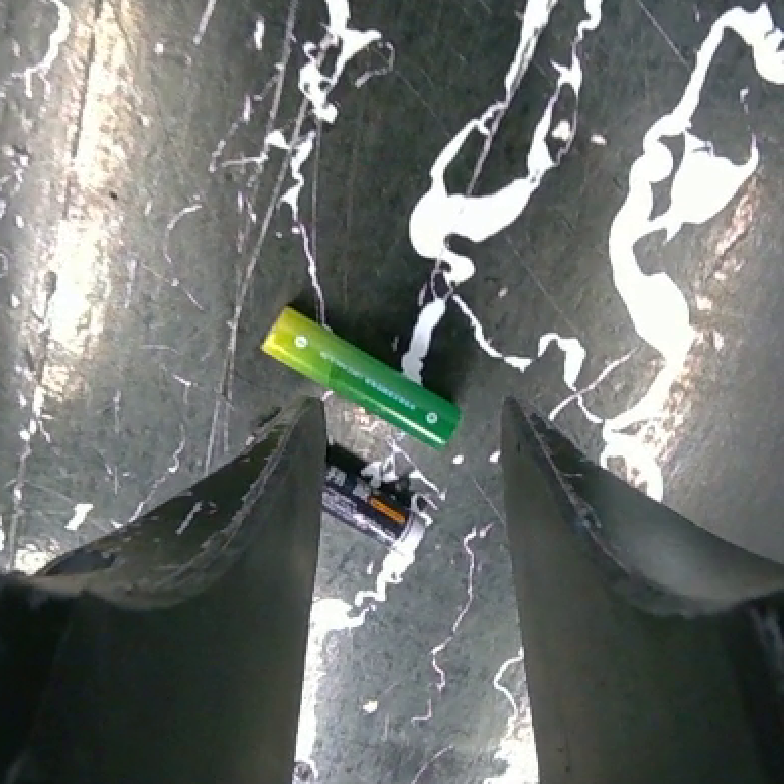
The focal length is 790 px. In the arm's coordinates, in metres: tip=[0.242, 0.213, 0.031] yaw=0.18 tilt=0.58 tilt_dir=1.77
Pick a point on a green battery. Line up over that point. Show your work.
Green battery: pixel (361, 377)
Going straight down, the gripper lands at: (417, 397)
Error right in the picture ≈ -0.011 m
Error up in the picture ≈ 0.005 m
Picture right, in the arm's axes = (cos(yaw), sin(yaw)) = (cos(0.18), sin(0.18)) = (0.984, 0.179)
Picture up, in the arm's axes = (-sin(yaw), cos(yaw)) = (-0.179, 0.984)
Move = error right · picture right + error up · picture up = -0.011 · (0.984, 0.179) + 0.005 · (-0.179, 0.984) = (-0.012, 0.003) m
New position = tip + move = (0.242, 0.213) + (-0.012, 0.003) = (0.230, 0.216) m
Length of the move = √((-0.012)² + 0.003²) = 0.012 m
Lined up before moving (within 0.02 m)? 0.012 < 0.02, so yes
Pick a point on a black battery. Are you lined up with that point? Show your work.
Black battery: pixel (371, 510)
Going straight down, the gripper lands at: (417, 397)
Error right in the picture ≈ -0.010 m
Error up in the picture ≈ -0.026 m
Picture right, in the arm's axes = (cos(yaw), sin(yaw)) = (cos(0.18), sin(0.18)) = (0.984, 0.179)
Picture up, in the arm's axes = (-sin(yaw), cos(yaw)) = (-0.179, 0.984)
Move = error right · picture right + error up · picture up = -0.010 · (0.984, 0.179) + (-0.026) · (-0.179, 0.984) = (-0.005, -0.027) m
New position = tip + move = (0.242, 0.213) + (-0.005, -0.027) = (0.237, 0.186) m
Length of the move = √((-0.005)² + (-0.027)²) = 0.027 m
Lined up (within 0.02 m)? 0.027 ≥ 0.02, so no
